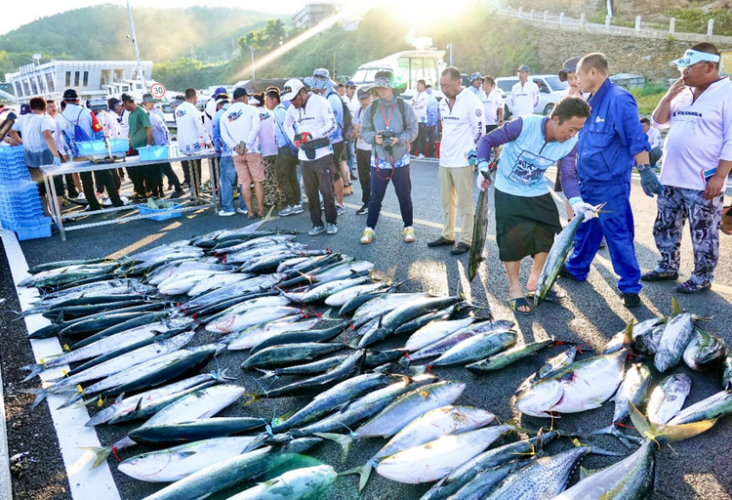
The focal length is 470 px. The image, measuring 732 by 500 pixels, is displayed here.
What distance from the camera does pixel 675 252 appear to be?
5.10 metres

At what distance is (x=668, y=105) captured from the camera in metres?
5.02

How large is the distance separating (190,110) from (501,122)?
8.29 meters

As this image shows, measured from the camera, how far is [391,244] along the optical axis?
6930 millimetres

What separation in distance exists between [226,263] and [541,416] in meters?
4.45

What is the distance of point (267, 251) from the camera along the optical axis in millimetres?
6375

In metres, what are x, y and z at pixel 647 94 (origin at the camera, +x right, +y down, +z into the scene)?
(14.98, -8.28, 25.14)

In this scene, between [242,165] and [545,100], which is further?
[545,100]

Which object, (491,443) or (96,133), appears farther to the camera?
(96,133)

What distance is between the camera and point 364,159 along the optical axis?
28.9 feet

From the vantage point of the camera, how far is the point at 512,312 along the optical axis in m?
4.72

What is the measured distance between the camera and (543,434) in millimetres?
2924

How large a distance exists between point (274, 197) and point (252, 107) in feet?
6.46

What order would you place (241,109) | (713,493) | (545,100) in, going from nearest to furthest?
(713,493) → (241,109) → (545,100)

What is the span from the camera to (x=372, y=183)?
6828 millimetres

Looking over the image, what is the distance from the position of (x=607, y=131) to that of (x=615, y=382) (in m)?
2.42

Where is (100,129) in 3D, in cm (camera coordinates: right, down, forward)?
(-592, -268, 1052)

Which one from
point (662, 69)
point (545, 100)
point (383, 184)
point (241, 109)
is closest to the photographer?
point (383, 184)

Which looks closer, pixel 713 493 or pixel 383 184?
pixel 713 493

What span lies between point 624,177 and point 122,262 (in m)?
5.97

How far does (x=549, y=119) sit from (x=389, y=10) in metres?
64.2

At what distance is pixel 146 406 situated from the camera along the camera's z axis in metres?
3.31

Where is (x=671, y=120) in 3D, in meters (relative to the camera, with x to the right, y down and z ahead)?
(3.17, -1.34, 4.91)
